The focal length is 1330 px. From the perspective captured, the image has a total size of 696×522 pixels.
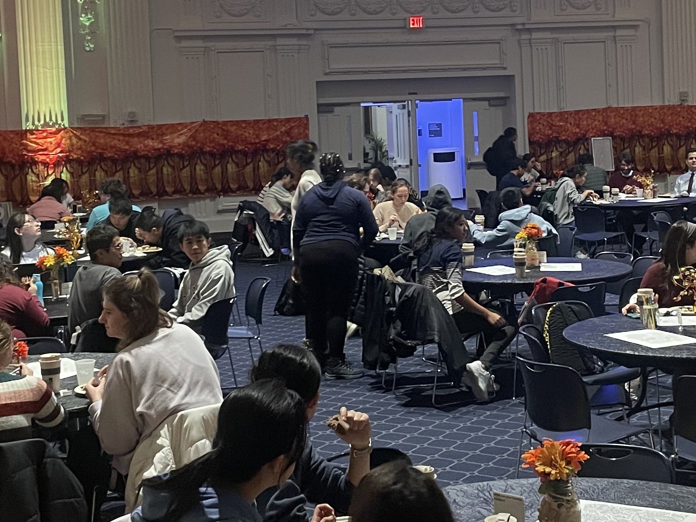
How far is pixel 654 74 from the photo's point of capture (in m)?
19.4

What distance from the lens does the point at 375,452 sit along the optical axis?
3955 millimetres

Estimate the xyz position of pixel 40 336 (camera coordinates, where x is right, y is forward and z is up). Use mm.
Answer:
(-1535, 6889, -378)

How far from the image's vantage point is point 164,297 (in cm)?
857

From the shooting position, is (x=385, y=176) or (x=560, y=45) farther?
(x=560, y=45)

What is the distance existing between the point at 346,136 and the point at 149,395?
1481cm

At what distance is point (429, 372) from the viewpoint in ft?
30.3

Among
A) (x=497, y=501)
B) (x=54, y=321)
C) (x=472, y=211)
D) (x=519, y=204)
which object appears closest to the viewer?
(x=497, y=501)

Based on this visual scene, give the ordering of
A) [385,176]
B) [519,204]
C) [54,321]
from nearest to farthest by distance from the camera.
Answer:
[54,321], [519,204], [385,176]

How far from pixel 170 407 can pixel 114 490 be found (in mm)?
771

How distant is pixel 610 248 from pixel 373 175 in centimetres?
333

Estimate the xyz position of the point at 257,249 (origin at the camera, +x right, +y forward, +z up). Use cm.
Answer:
(-111, 1657, 14)

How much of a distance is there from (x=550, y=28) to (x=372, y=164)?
160 inches

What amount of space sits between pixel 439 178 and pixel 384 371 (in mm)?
11031

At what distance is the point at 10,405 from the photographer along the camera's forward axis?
4.72m

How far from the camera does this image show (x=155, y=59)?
61.1 feet

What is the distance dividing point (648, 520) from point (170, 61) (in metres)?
16.0

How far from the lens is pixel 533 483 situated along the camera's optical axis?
147 inches

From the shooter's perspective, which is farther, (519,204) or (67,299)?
(519,204)

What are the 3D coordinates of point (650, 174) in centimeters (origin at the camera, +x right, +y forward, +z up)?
(371, 1603, 107)

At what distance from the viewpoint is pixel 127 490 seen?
4681mm

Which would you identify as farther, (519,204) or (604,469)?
(519,204)

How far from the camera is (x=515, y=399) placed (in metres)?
8.29
